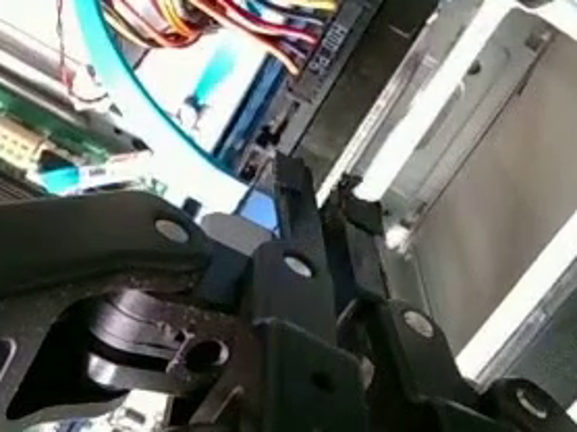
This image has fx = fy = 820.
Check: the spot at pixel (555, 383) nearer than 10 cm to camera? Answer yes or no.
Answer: No.
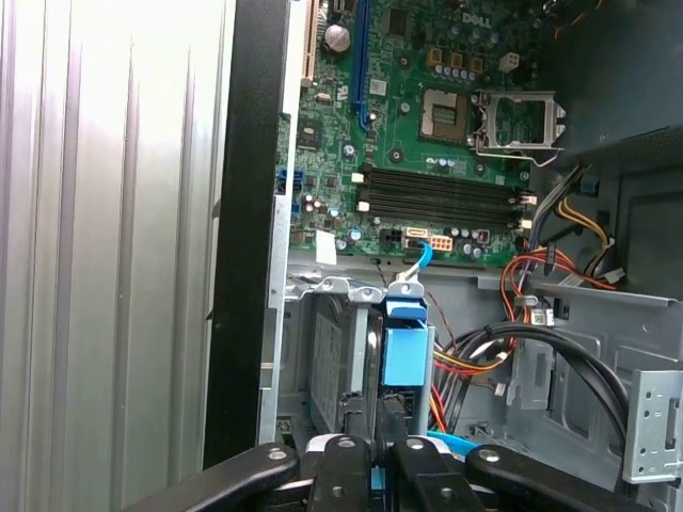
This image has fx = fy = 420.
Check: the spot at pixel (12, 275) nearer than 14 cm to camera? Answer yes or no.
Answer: No.
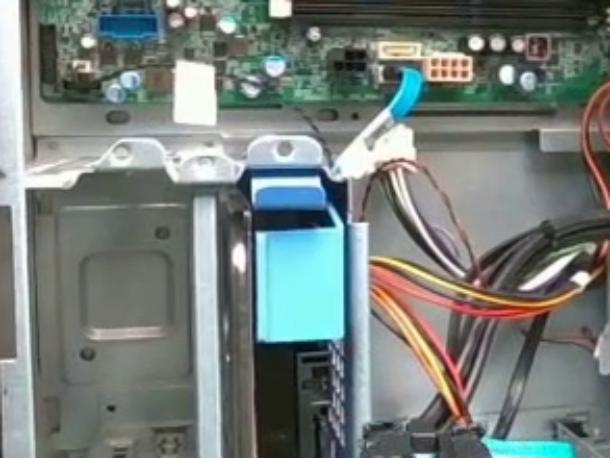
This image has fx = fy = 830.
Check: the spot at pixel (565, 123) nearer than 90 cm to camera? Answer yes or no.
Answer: Yes.
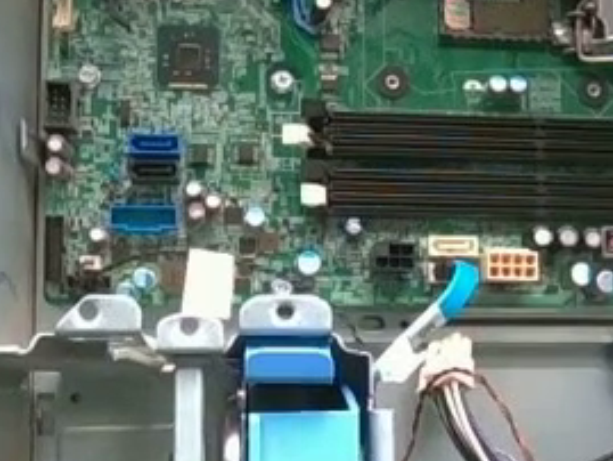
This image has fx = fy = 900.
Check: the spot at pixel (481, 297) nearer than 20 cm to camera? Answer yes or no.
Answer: No.
